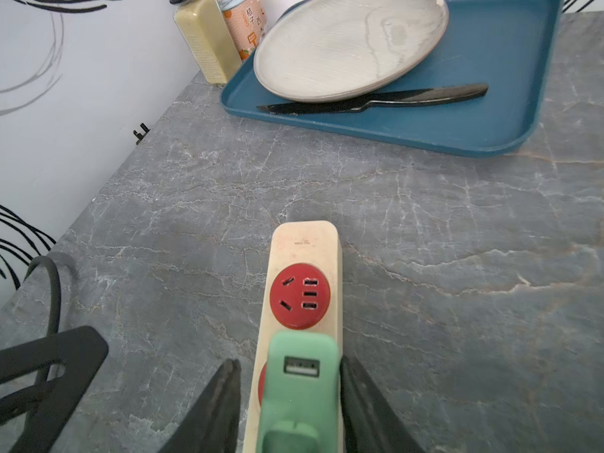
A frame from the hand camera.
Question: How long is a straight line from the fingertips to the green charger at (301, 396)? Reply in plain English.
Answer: Straight-line range from the fingertips to the green charger at (301, 396): 1.2 centimetres.

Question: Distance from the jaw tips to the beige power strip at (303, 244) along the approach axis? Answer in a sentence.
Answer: Along where the gripper points, the separation between its tips and the beige power strip at (303, 244) is 8.2 centimetres.

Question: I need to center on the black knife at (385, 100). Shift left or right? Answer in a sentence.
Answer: To center on the black knife at (385, 100), the arm must translate right.

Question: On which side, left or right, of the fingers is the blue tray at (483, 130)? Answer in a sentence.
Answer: With the gripper as reference, the blue tray at (483, 130) sits to the right.

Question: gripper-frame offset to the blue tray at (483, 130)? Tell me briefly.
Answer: You'd move 15.0 centimetres right, 6.2 centimetres up and 14.7 centimetres forward.

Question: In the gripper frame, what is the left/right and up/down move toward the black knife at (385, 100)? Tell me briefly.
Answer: Move 8.7 centimetres right and 8.0 centimetres up.

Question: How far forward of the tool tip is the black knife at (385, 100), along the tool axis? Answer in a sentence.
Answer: To be level with the black knife at (385, 100), the gripper must still advance 19.8 centimetres.

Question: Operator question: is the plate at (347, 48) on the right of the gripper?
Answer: Yes

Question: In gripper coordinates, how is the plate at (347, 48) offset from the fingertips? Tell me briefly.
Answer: Move 6.2 centimetres right, 12.8 centimetres up and 27.8 centimetres forward.

